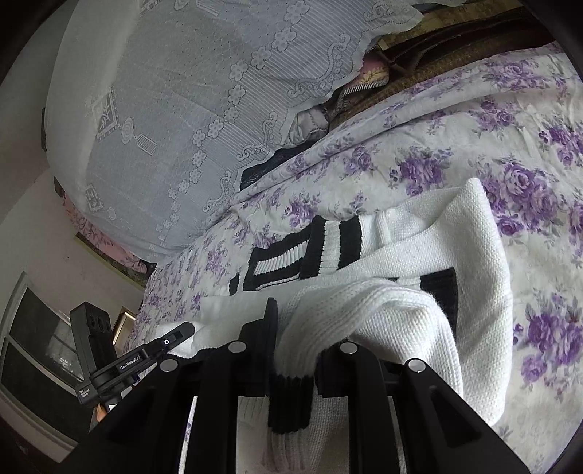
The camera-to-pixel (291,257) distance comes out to 26.1 centimeters.
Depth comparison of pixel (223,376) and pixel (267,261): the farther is pixel (267,261).
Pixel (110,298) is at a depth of 129.6 centimeters.
